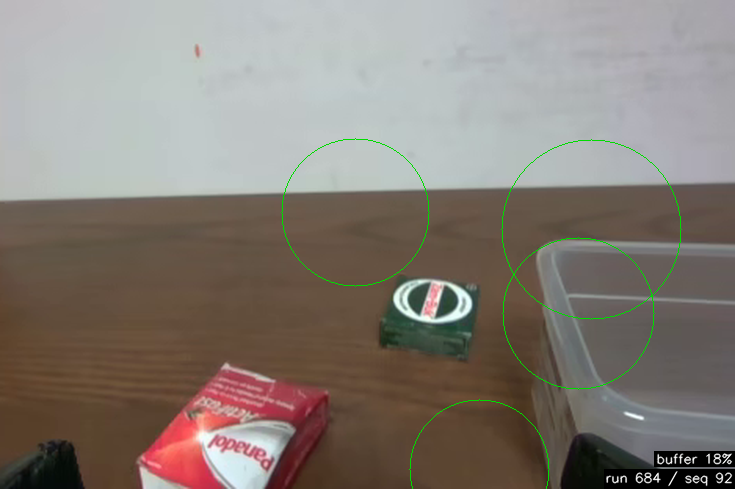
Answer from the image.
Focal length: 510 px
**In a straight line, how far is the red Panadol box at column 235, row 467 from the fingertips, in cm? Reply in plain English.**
16.8 cm from the fingertips.

